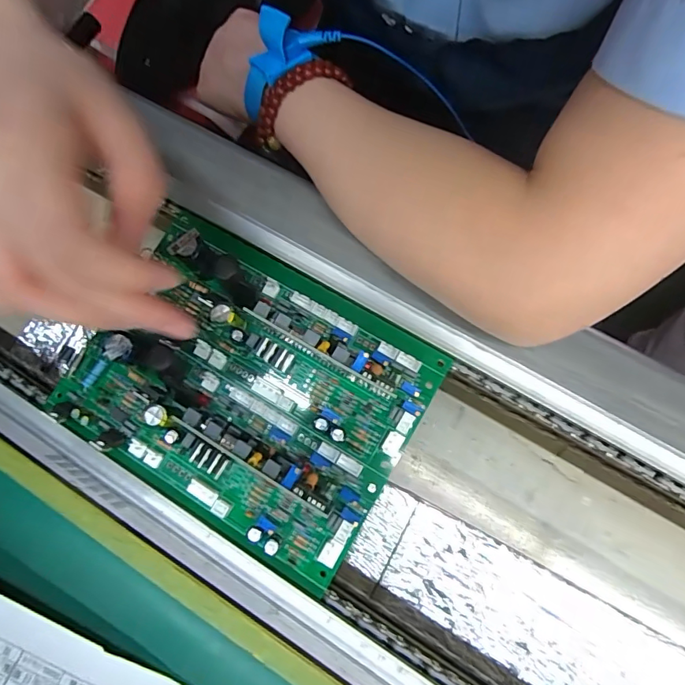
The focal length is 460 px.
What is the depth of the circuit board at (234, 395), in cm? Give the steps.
Endpoints: (79, 351), (358, 532)
True size ≈ 16.9 cm
Size in pixels = √((358 - 79)² + (532 - 351)²) = 333 px
Depth = focal length × true size / size in pixels = 460 × 16.9 / 333 = 23.3 cm
